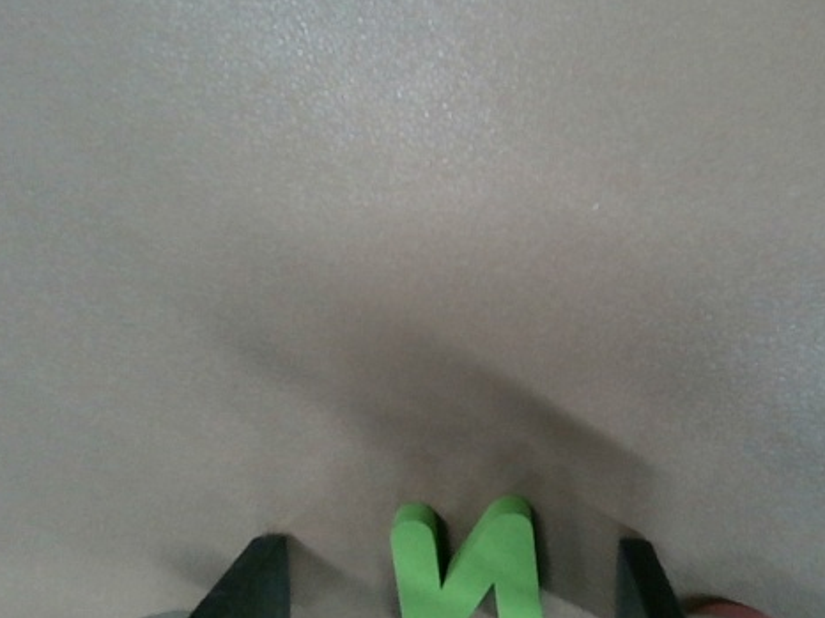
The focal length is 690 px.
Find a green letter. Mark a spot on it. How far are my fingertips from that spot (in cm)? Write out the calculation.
Where the fingertips would meet: pixel (451, 589), depth ≈ 16.4 cm
Green letter: pixel (498, 553), depth ≈ 14.2 cm
Ahead = object depth - fingertip depth = 14.2 - 16.4 = -2.2 cm
Right of the fingertips ≈ 1.1 cm
Down from the fingertips ≈ -1.6 cm
Distance = √(ahead² + right² + down²) = √((-2.2)² + 1.1² + (-1.6)²) = 2.9 cm
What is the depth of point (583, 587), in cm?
15.1
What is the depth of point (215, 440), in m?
0.146
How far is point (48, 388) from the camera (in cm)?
14.5
